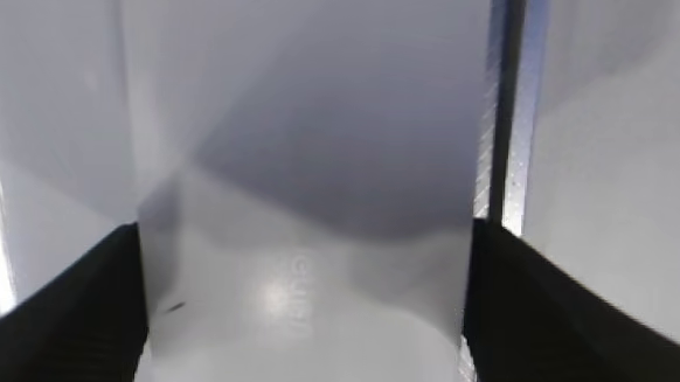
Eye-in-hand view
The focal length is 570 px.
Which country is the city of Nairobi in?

Nairobi is in Kenya.

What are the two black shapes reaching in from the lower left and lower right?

They are the fingers of the gripper.

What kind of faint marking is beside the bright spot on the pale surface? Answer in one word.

Lettering

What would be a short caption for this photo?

Blurry close-up of a pale, shiny surface

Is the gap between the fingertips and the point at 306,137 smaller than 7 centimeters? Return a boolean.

true

